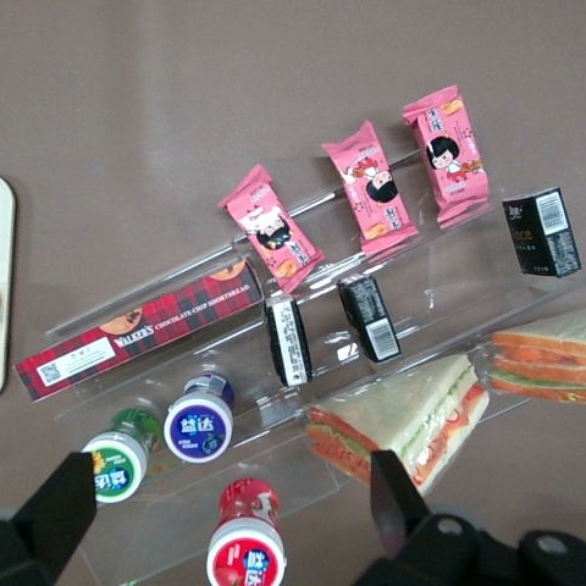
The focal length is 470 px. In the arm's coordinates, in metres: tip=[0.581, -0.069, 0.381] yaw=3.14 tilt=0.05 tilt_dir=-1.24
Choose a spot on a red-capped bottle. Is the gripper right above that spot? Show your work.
Red-capped bottle: pixel (247, 549)
Where the gripper would land: (265, 319)
Offset right in the image ≈ -0.011 m
Offset up in the image ≈ -0.143 m
Image right, in the arm's axes = (cos(yaw), sin(yaw)) = (cos(3.14), sin(3.14)) = (-1.000, 0.002)
Image up, in the arm's axes = (-sin(yaw), cos(yaw)) = (-0.002, -1.000)
Move = offset right × image right + offset up × image up = -0.011 × (-1.000, 0.002) + (-0.143) × (-0.002, -1.000) = (0.011, 0.143) m
New position = tip + move = (0.581, -0.069) + (0.011, 0.143) = (0.592, 0.074) m
Distance to move = √(0.011² + 0.143²) = 0.143 m
Lined up (within 0.02 m)? 0.143 ≥ 0.02, so no
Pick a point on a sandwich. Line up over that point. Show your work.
Sandwich: pixel (398, 421)
Where the gripper would land: (265, 319)
Offset right in the image ≈ 0.095 m
Offset up in the image ≈ -0.049 m
Image right, in the arm's axes = (cos(yaw), sin(yaw)) = (cos(3.14), sin(3.14)) = (-1.000, 0.002)
Image up, in the arm's axes = (-sin(yaw), cos(yaw)) = (-0.002, -1.000)
Move = offset right × image right + offset up × image up = 0.095 × (-1.000, 0.002) + (-0.049) × (-0.002, -1.000) = (-0.095, 0.049) m
New position = tip + move = (0.581, -0.069) + (-0.095, 0.049) = (0.486, -0.020) m
Distance to move = √((-0.095)² + 0.049²) = 0.107 m
Lined up before the move (within 0.02 m)? 0.107 ≥ 0.02, so no
